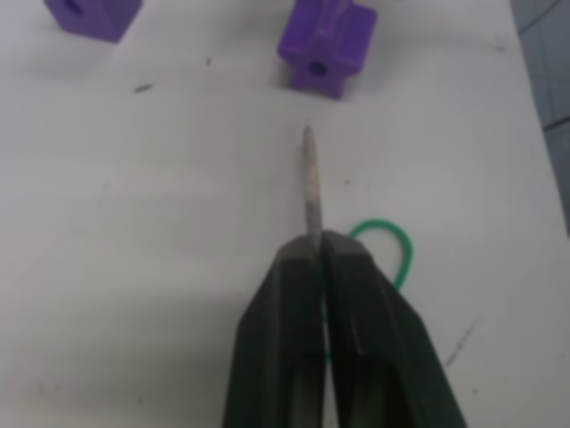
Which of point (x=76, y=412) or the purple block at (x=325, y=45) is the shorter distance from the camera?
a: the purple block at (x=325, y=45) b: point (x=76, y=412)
b: point (x=76, y=412)
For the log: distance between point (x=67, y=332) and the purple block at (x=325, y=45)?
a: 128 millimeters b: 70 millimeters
a: 128 millimeters
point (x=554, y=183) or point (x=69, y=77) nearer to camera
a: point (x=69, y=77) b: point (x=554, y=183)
b: point (x=554, y=183)
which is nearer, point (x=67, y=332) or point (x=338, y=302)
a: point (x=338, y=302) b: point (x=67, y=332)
a: point (x=338, y=302)
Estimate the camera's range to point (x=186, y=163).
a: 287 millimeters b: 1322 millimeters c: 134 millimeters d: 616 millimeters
c: 134 millimeters
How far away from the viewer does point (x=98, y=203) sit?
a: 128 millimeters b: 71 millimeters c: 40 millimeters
a: 128 millimeters
